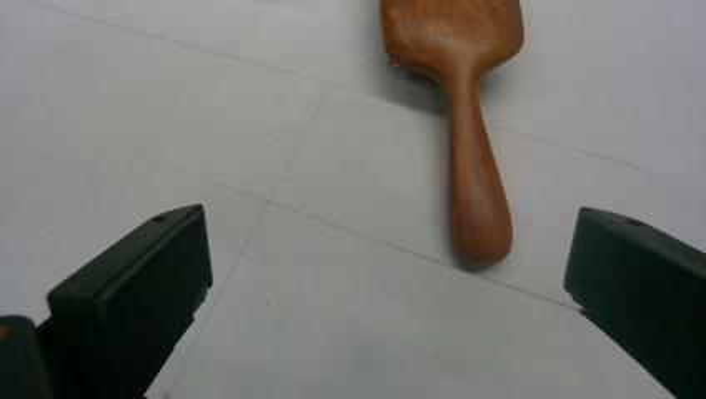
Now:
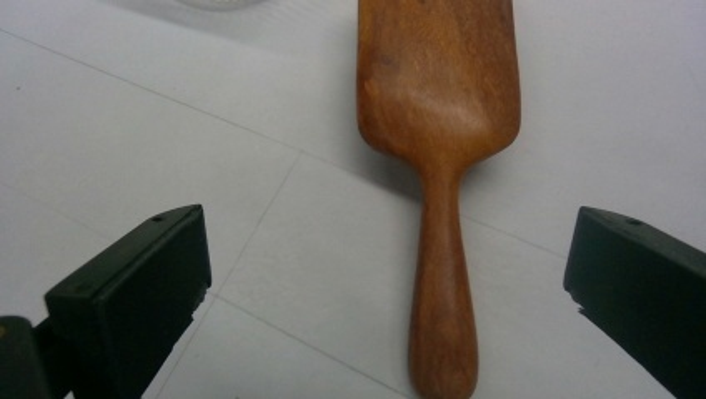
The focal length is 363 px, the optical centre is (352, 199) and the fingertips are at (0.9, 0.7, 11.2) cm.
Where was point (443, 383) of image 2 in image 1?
[485, 240]
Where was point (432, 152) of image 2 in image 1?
[452, 57]
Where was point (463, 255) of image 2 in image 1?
[487, 139]
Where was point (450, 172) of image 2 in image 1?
[469, 72]
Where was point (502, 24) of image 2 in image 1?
out of view
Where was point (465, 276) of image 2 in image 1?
[490, 154]
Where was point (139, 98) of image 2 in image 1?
[176, 51]
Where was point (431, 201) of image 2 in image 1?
[455, 98]
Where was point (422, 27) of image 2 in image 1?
out of view
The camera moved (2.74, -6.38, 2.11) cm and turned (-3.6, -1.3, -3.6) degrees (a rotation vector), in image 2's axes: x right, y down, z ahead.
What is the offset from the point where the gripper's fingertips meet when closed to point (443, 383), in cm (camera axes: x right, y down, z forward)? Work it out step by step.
Same point in image 1: (485, 240)
Lens distortion: small
With the camera's turn undone = (485, 240) rotated by (3.6, 1.3, 3.6) degrees = (491, 226)
Parallax in y = 226 - 383 = -157 px
Pixels from centre = 226 - 199 = 27 px
Depth = (focal length · move down - pixels from centre · move ahead) / parallax = (363 · (-6.38) - 27 · 2.11) / (-157) = (-2315.94 - 56.97) / (-157) = -2372.91 / (-157) = 15.1 cm
Right of the camera = (x - centre x) · depth / focal length = (443 - 352) · 15.1 / 363 = 3.8 cm
Down from the camera = (y - centre y) · depth / focal length = (383 - 199) · 15.1 / 363 = 7.7 cm
From the fingertips = (right, down, depth) - fingertips = (3.8, 7.7, 15.1) - (0.9, 0.7, 11.2) = (2.9, 7.0, 3.9) cm
Between the fingers? no
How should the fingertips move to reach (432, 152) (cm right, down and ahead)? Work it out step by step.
Same point in image 1: (452, 57)
Lens distortion: small
With the camera's turn undone = (452, 57) rotated by (3.6, 1.3, 3.6) degrees = (474, 36)
Parallax in y = 36 - 152 = -116 px
Pixels from centre = 36 - 199 = -163 px
Depth = (focal length · move down - pixels from centre · move ahead) / parallax = (363 · (-6.38) - (-163) · 2.11) / (-116) = (-2315.94 - (-343.93)) / (-116) = -1972.01 / (-116) = 17.0 cm
Right of the camera = (x - centre x) · depth / focal length = (432 - 352) · 17.0 / 363 = 3.7 cm
Down from the camera = (y - centre y) · depth / focal length = (152 - 199) · 17.0 / 363 = -2.2 cm
From the fingertips = (right, down, depth) - fingertips = (3.7, -2.2, 17.0) - (0.9, 0.7, 11.2) = (2.8, -2.9, 5.8) cm
Between the fingers? no
